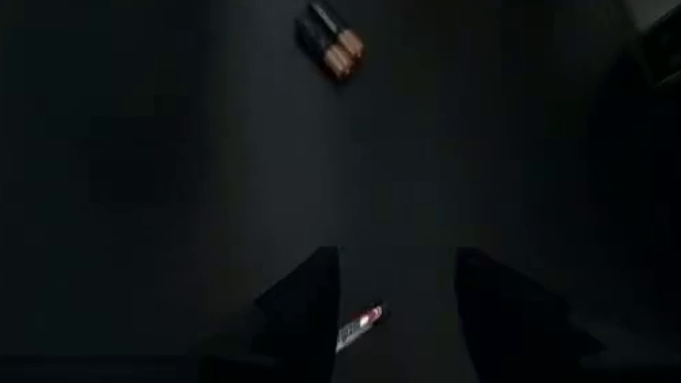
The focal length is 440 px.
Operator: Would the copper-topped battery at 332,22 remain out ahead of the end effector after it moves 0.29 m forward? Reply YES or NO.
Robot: NO.
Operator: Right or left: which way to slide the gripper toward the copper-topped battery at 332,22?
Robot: Left.
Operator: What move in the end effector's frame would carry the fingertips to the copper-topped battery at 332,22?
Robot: 0.023 m to the left, 0.061 m up and 0.198 m forward.
